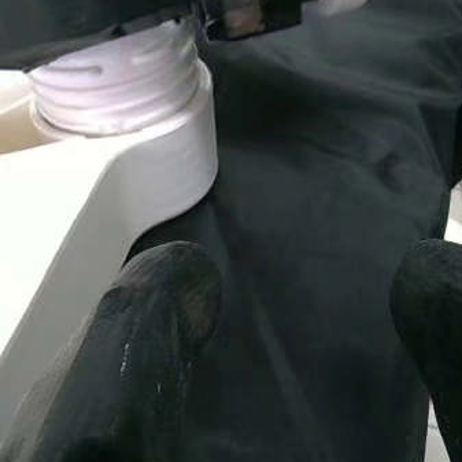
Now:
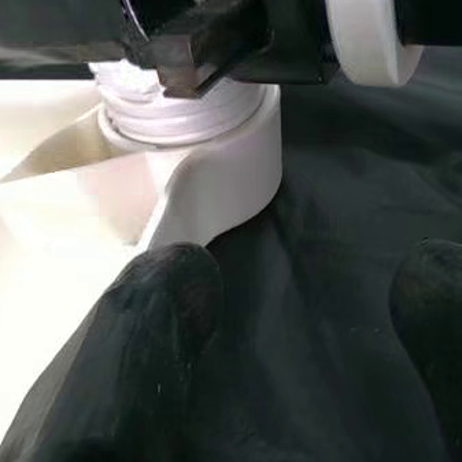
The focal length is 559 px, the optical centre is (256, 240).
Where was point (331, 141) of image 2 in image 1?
[276, 137]
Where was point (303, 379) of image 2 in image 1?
[231, 372]
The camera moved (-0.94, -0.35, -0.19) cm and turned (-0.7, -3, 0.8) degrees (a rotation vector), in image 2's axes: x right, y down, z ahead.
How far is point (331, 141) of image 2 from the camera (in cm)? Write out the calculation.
In image 1: (276, 137)
Lens distortion: small
Without the rotation = (276, 137) rotated by (0.7, 3, -0.8) degrees = (304, 129)
Disparity in x = 304 - 331 = -27 px
Pixels from centre = 304 - 256 = 48 px
Depth = (focal length × move right - pixels from centre × move ahead) / disparity = (559 × (-0.94) - 48 × (-0.19)) / (-27) = (-525.46 - (-9.12)) / (-27) = -516.34 / (-27) = 19.1 cm
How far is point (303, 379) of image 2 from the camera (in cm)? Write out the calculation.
In image 1: (231, 372)
Lens distortion: small
Without the rotation = (231, 372) rotated by (0.7, 3, -0.8) degrees = (262, 365)
Disparity in x = 262 - 303 = -41 px
Pixels from centre = 262 - 256 = 6 px
Depth = (focal length × move right - pixels from centre × move ahead) / disparity = (559 × (-0.94) - 6 × (-0.19)) / (-41) = (-525.46 - (-1.14)) / (-41) = -524.32 / (-41) = 12.8 cm
